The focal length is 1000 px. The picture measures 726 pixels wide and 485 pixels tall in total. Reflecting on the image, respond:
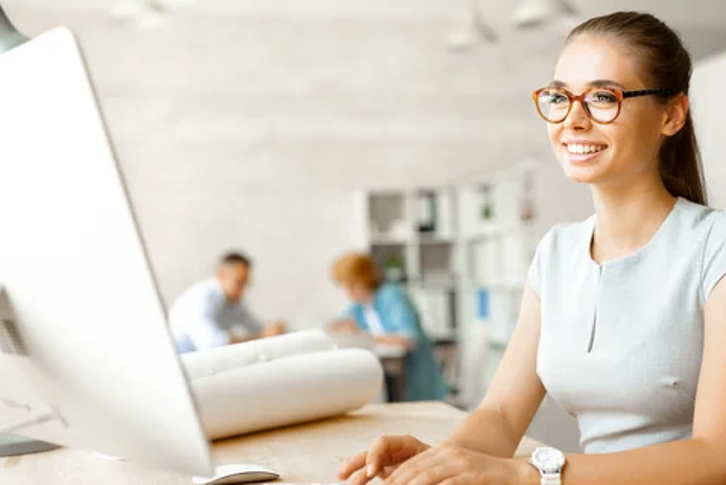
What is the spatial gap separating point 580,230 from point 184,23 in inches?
329

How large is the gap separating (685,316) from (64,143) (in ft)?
2.86

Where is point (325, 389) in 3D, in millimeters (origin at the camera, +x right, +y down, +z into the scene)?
(-68, 269, 1825)

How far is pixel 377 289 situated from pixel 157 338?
20.8 feet

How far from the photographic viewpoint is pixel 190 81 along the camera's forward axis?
946 centimetres

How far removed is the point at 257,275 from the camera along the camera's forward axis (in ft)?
32.0

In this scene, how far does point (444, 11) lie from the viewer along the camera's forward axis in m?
9.77

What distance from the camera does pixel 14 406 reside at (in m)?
1.19

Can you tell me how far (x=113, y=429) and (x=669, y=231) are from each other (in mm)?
826

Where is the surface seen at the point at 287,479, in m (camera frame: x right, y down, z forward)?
(-0.10, 0.32, 1.33)

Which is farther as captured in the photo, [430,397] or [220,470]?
[430,397]

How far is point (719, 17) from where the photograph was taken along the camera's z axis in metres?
10.2

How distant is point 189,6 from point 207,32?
281 millimetres

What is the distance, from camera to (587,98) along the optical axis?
4.62 ft

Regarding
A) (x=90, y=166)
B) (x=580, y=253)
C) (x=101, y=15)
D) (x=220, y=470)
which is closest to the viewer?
(x=90, y=166)

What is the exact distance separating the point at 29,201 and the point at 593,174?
31.4 inches

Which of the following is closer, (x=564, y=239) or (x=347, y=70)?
(x=564, y=239)

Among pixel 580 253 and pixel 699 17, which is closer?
pixel 580 253

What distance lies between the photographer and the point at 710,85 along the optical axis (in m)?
5.62

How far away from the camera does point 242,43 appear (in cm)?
949

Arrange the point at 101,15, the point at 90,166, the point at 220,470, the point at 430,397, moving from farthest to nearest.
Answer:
the point at 101,15 → the point at 430,397 → the point at 220,470 → the point at 90,166

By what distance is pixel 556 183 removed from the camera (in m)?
6.65

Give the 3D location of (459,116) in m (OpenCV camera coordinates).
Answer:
(0.96, -1.25, 9.98)
